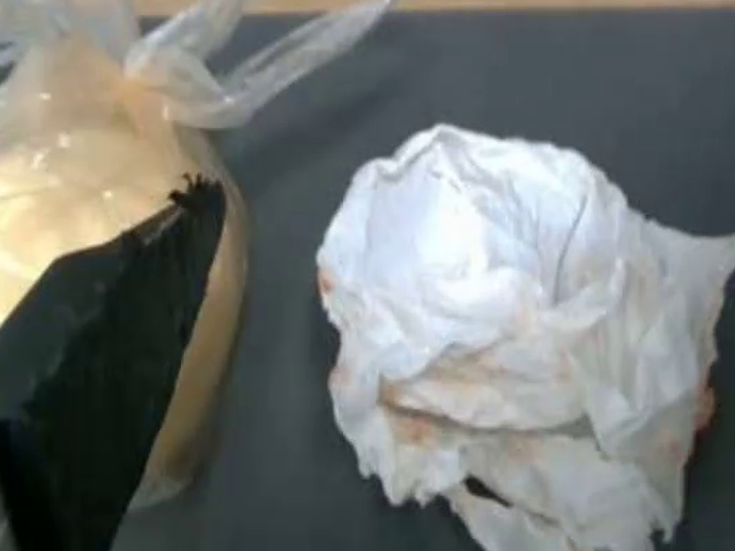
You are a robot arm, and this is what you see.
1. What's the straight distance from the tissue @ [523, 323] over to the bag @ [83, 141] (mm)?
Around 100 millimetres.
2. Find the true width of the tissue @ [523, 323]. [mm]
Around 80 millimetres across.
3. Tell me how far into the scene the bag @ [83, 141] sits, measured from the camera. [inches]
I'd say 5.7 inches.
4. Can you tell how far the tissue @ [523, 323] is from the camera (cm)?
The tissue @ [523, 323] sits about 13.2 centimetres away.
